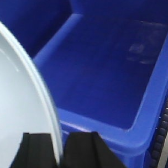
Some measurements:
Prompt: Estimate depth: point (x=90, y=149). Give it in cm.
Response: The range from the camera to point (x=90, y=149) is 10.4cm.

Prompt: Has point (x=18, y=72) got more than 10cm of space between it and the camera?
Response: yes

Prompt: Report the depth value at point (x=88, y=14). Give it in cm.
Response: Point (x=88, y=14) appears at a camera distance of 72.9cm.

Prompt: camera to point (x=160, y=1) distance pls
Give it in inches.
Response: The estimated depth of point (x=160, y=1) from the camera is 24.4in.

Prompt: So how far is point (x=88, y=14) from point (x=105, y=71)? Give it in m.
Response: A string stretched from point (x=88, y=14) to point (x=105, y=71) would measure 0.226m.

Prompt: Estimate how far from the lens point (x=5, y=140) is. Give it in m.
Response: The distance from the camera to point (x=5, y=140) is 0.139m.

